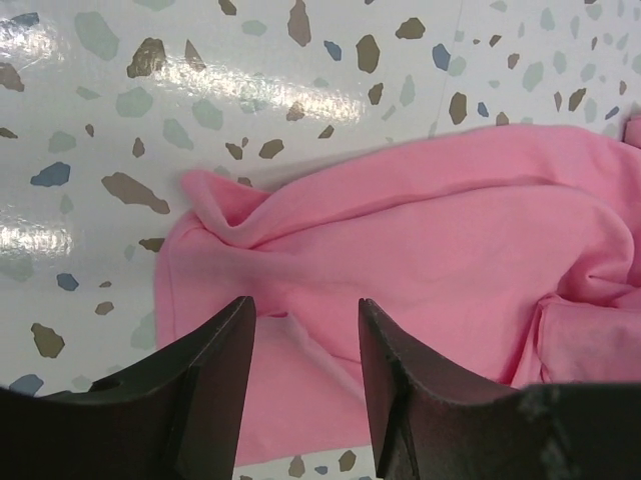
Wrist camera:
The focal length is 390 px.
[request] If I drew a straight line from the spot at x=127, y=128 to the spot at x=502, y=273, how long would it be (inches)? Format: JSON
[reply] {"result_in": 10.4}
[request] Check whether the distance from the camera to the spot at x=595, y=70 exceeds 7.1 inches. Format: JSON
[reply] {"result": true}
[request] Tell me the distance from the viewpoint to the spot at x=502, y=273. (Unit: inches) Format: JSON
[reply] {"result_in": 11.6}
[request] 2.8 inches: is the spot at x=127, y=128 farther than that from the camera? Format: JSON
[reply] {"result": true}
